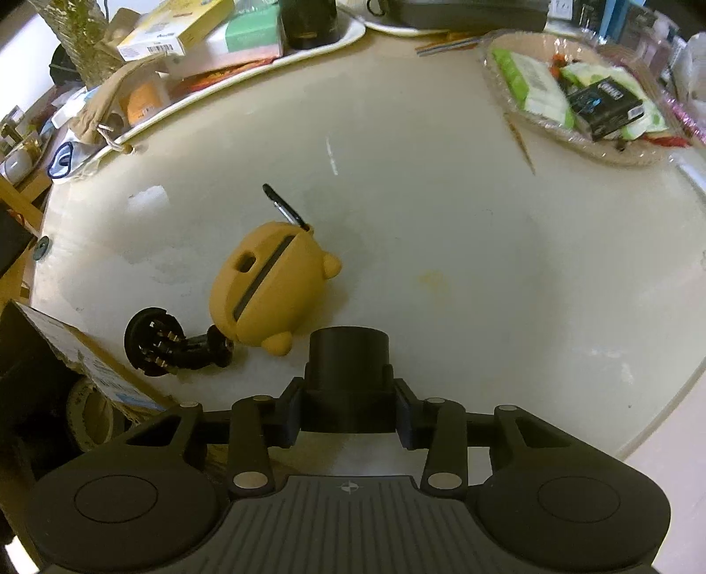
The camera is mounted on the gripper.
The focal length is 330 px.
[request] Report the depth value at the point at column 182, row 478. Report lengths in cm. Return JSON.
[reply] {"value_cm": 5.1}
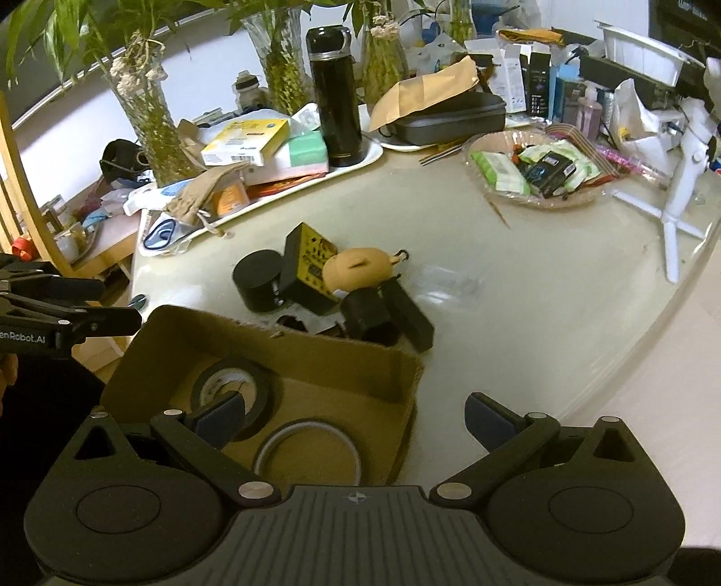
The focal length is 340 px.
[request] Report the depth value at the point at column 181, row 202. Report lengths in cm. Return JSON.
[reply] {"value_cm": 41.9}
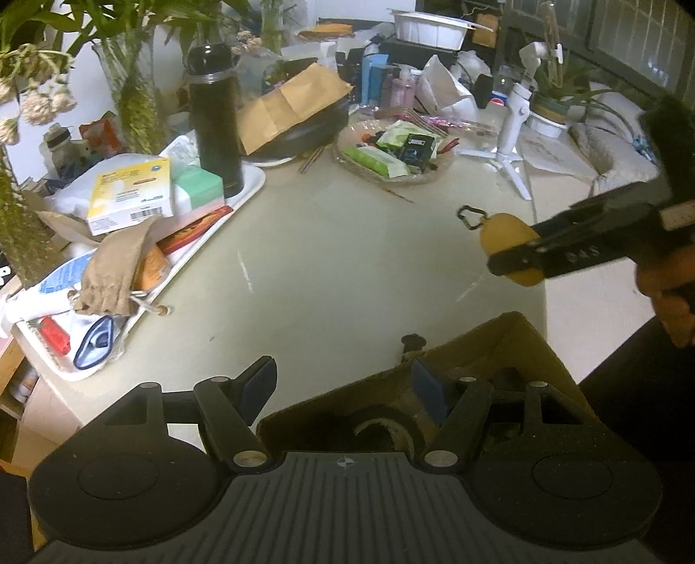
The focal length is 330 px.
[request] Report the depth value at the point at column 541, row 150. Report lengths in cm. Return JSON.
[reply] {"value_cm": 115.1}
